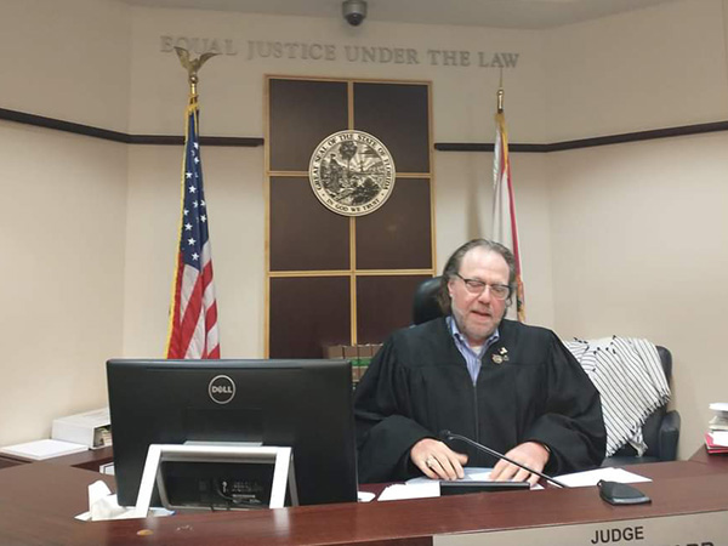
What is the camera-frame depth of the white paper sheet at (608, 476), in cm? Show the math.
Edge pixels: (558, 481), (641, 475)
Real size across the line of sight ≈ 22.1 cm
Apparent size = √((641 − 558)² + (481 − 475)²) = 83 px
Focal length ≈ 550 px
Depth = focal length × real size ÷ apparent size = 550 × 22.1 ÷ 83 = 146.4 cm
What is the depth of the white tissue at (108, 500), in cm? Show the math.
Edge pixels: (78, 514), (172, 513)
Real size across the line of sight ≈ 18.6 cm
Apparent size = √((172 − 78)² + (514 − 513)²) = 94 px
Depth = focal length × real size ÷ apparent size = 550 × 18.6 ÷ 94 = 108.8 cm
